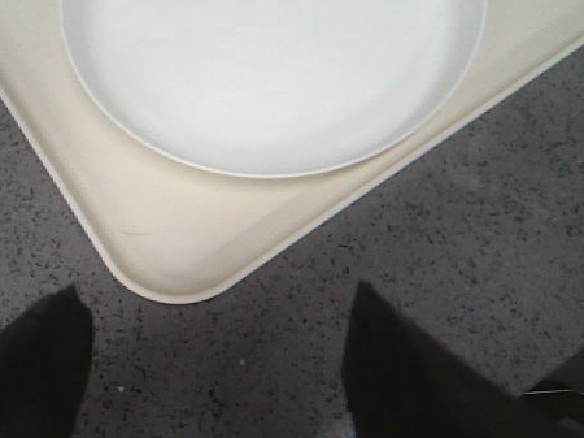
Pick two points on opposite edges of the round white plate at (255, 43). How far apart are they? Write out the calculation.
True span ≈ 17.4 cm
Opposite edges: (66, 44), (476, 44)
Span in pixels = 476 - 66 = 410 px
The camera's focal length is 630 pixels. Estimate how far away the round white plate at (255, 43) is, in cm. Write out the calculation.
Depth = focal length · true span / span in pixels = 630 · 17.4 / 410 = 26.7 cm
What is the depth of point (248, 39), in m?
0.29
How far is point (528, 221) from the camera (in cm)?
25.2
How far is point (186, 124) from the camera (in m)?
0.28
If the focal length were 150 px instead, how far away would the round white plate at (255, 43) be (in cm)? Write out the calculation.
Depth = focal length · true span / span in pixels = 150 · 17.4 / 410 = 6.4 cm
